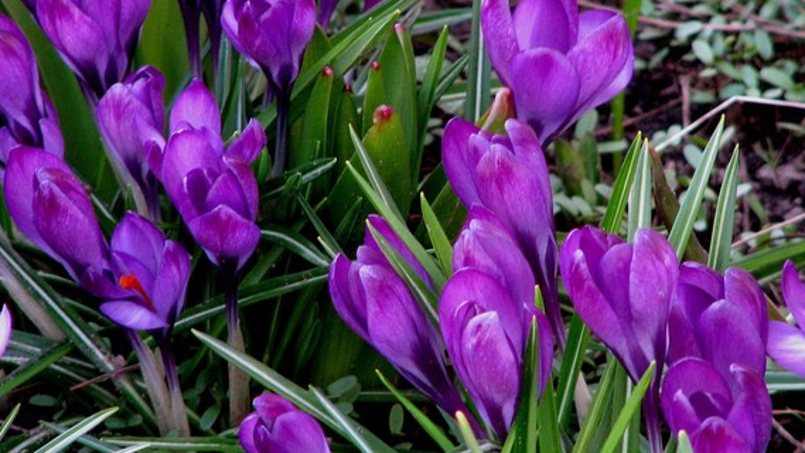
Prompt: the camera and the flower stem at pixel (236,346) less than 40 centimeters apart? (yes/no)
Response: no

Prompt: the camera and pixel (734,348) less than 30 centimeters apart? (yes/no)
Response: no

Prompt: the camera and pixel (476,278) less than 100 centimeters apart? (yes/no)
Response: yes

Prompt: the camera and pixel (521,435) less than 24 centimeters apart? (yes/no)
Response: no

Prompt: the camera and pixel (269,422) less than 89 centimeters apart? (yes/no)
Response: yes

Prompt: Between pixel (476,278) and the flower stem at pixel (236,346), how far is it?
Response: 15.3 centimeters

